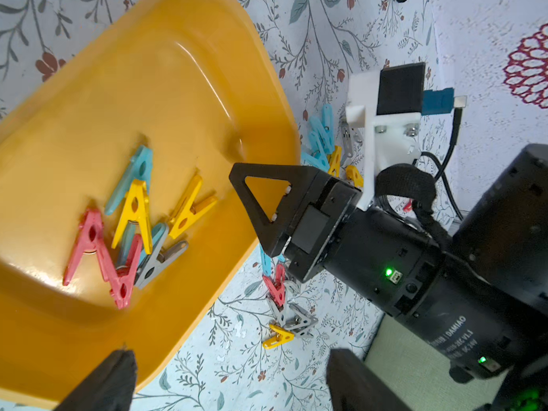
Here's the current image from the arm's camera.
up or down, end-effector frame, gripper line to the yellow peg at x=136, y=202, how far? Around 2 millimeters up, I think.
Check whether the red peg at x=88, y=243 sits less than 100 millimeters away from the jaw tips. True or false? False.
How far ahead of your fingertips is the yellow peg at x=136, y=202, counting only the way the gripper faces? About 125 millimeters.
